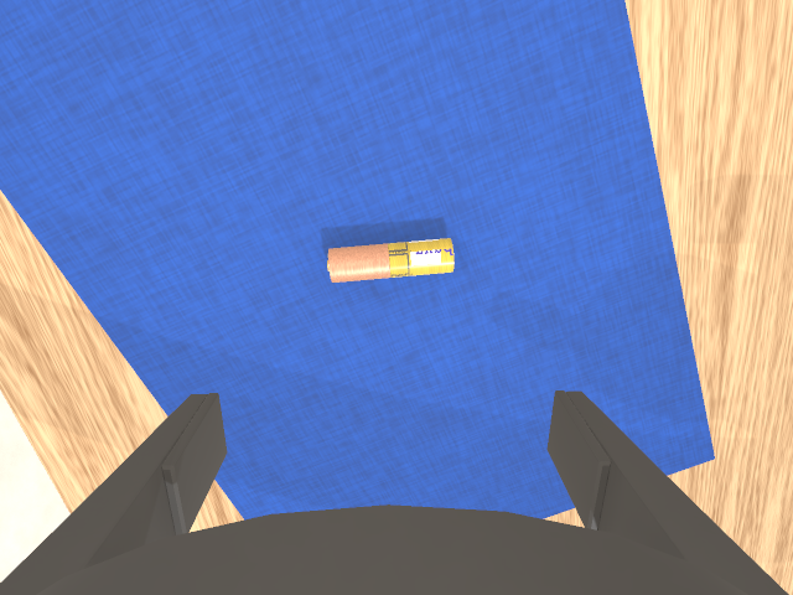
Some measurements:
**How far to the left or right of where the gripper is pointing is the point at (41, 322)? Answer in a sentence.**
The left/right displacement of the point at (41, 322) relative to the tool tip is 19.4 cm to the left.

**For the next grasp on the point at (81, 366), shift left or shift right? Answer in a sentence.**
With respect to the fingers, the point at (81, 366) is located on the left.

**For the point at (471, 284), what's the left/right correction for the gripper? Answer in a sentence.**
Laterally, the point at (471, 284) lies away from the gripper tips by 4.8 cm to the right.

